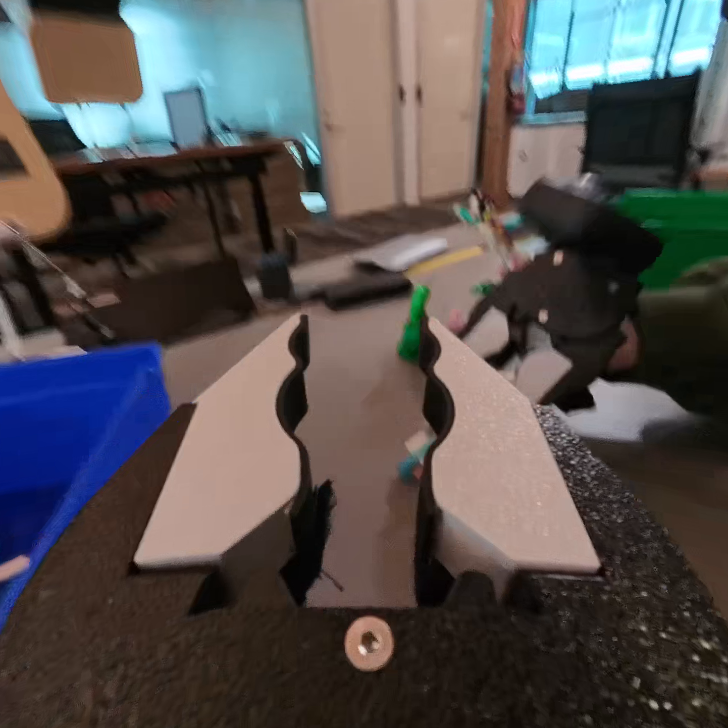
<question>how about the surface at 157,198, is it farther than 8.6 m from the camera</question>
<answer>No</answer>
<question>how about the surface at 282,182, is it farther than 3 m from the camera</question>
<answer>Yes</answer>
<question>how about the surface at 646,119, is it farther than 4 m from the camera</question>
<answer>No</answer>
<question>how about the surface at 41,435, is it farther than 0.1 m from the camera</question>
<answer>Yes</answer>
